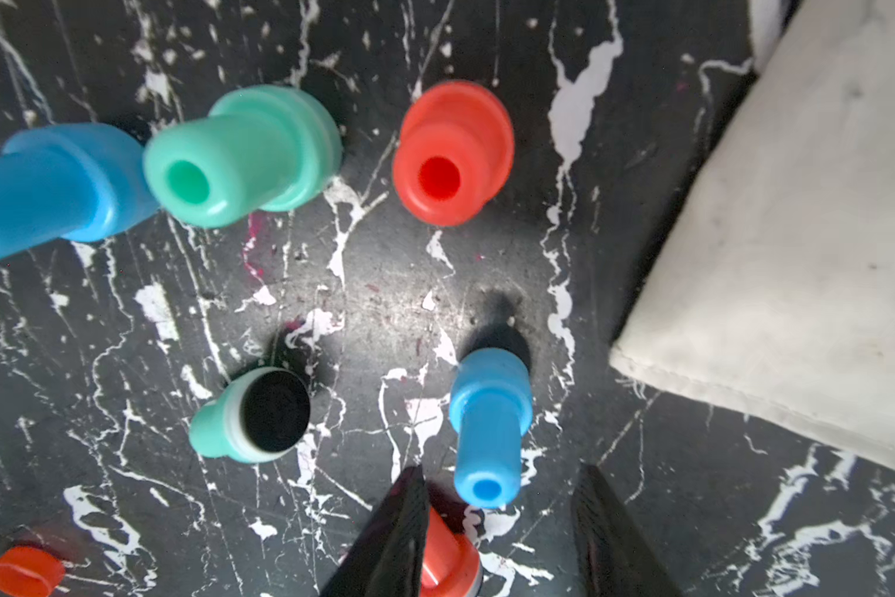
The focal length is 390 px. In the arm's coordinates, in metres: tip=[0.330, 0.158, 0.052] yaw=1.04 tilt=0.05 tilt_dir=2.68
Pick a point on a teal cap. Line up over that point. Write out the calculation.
Teal cap: at (244, 160)
Going straight down, the gripper lands at: (506, 461)
Gap right in the picture ~ -0.050 m
Gap up in the picture ~ 0.071 m
Picture right, in the arm's axes = (cos(yaw), sin(yaw)) = (cos(1.04), sin(1.04)) = (0.506, 0.862)
Picture up, in the arm's axes = (-sin(yaw), cos(yaw)) = (-0.862, 0.506)
Move = gap right * picture right + gap up * picture up = -0.050 * (0.506, 0.862) + 0.071 * (-0.862, 0.506) = (-0.087, -0.007) m
Goal = tip + move = (0.330, 0.158) + (-0.087, -0.007) = (0.243, 0.151) m
Length of the move = sqrt((-0.087)**2 + (-0.007)**2) = 0.087 m
Lined up before the move (within 0.02 m)? 0.087 >= 0.02, so no
